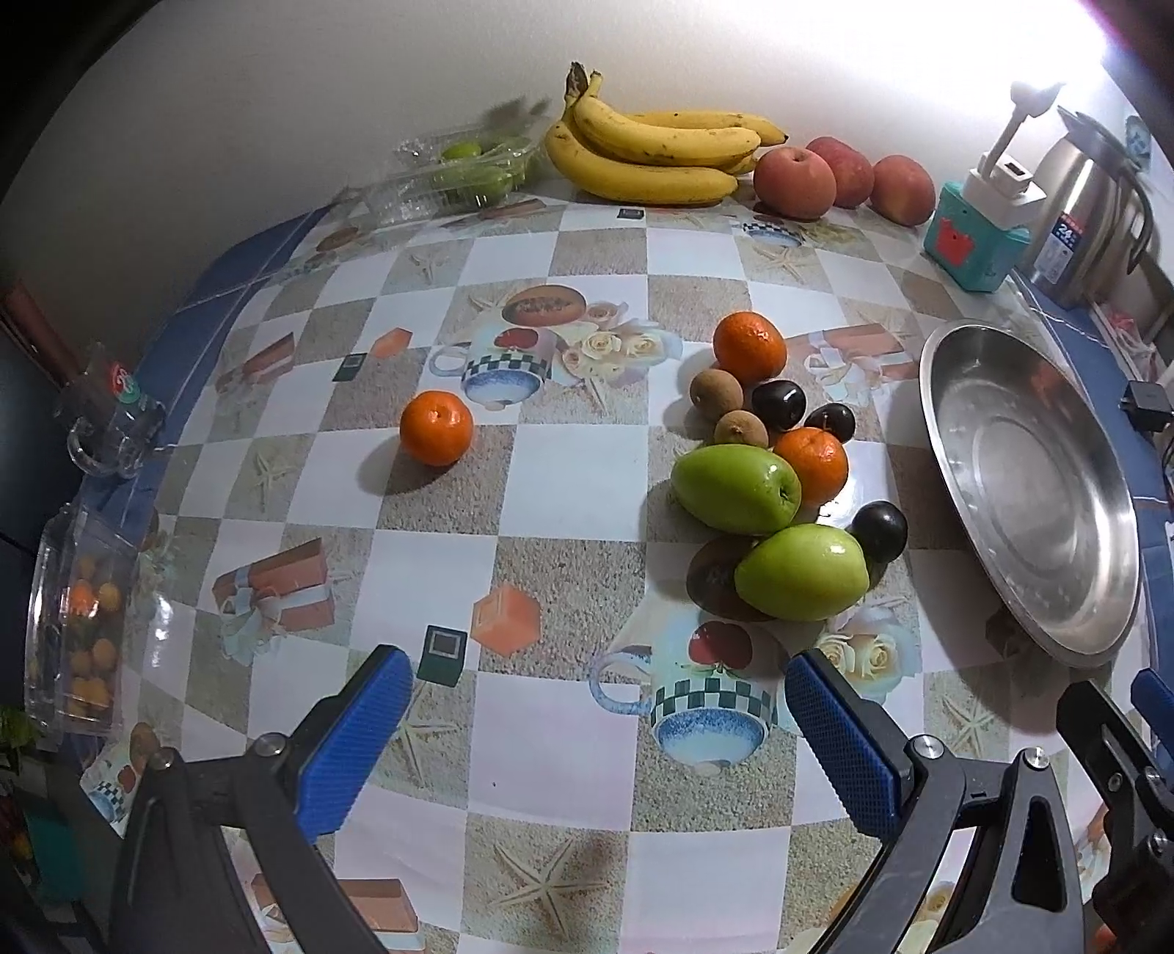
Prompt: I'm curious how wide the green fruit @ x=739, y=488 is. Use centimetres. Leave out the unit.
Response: 3.5

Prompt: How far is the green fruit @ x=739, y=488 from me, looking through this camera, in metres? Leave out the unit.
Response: 0.166

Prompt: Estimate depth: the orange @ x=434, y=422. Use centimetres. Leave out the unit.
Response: 19.8

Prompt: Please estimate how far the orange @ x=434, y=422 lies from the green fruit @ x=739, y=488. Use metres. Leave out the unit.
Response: 0.138

